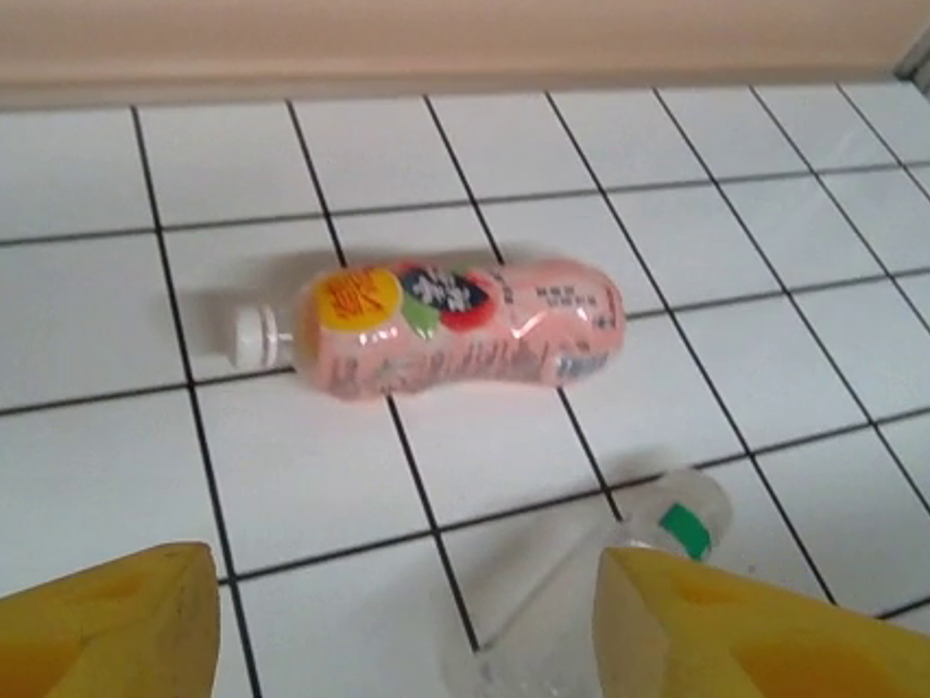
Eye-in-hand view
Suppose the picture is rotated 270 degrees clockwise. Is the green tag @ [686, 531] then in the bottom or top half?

top

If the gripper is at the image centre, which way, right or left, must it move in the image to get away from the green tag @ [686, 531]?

left

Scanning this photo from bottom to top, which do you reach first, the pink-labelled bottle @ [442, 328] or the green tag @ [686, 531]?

the green tag

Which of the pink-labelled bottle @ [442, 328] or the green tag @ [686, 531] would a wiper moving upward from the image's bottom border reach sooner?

the green tag

